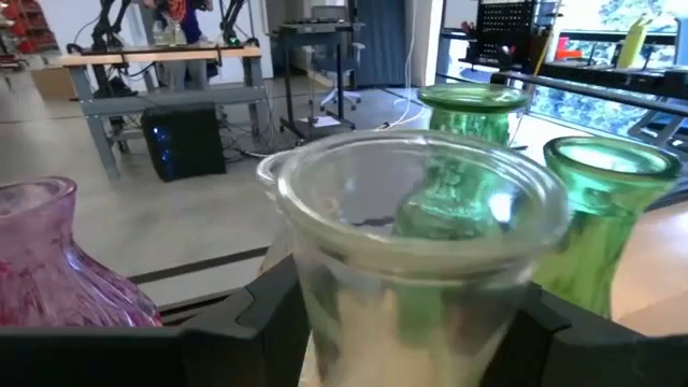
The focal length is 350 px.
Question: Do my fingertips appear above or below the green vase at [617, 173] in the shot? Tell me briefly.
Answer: In the shot, the fingertips are below the green vase at [617, 173].

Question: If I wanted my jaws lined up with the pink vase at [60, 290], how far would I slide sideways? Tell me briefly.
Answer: Roughly 11.9 centimeters left for the pink vase at [60, 290].

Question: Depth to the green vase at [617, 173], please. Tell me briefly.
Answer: 9.8 centimeters from the camera.

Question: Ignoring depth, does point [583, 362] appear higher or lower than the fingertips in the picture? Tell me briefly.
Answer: Point [583, 362] is lower in the picture.

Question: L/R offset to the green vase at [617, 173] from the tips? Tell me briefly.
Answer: That's 6.7 centimeters right.

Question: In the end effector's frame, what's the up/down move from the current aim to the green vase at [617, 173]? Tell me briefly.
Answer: That's 2.8 centimeters up, gripper frame.

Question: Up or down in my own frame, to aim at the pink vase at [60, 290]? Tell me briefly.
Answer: Move down in the image.

